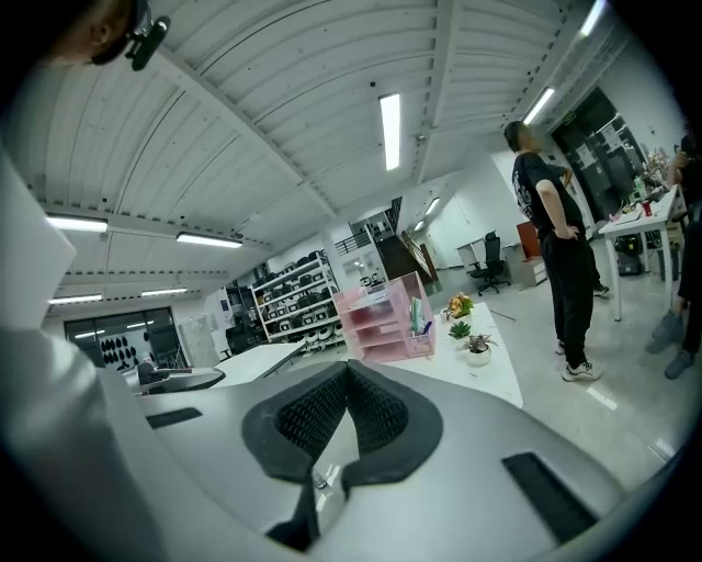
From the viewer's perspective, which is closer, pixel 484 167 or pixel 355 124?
pixel 355 124

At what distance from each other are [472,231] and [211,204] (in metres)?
5.51

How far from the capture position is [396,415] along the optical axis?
6.2 centimetres

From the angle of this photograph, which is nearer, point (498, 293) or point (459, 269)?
point (498, 293)

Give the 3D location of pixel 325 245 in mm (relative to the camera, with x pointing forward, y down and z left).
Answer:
(3806, -770, 589)

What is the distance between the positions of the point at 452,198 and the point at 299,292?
15.431 ft

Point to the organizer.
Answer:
(383, 321)

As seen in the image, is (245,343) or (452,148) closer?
(452,148)

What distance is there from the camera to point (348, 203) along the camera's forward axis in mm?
3599

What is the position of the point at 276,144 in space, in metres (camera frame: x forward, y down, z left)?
(1.533, -1.561, 0.855)

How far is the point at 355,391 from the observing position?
0.09m

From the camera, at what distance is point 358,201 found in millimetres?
3544

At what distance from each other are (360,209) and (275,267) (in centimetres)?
273.5

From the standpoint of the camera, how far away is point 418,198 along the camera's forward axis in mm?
4087

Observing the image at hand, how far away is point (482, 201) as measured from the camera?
2.88 m

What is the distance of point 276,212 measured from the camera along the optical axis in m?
2.92

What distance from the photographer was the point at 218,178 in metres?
1.58

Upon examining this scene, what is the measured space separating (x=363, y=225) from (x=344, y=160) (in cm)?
246.2
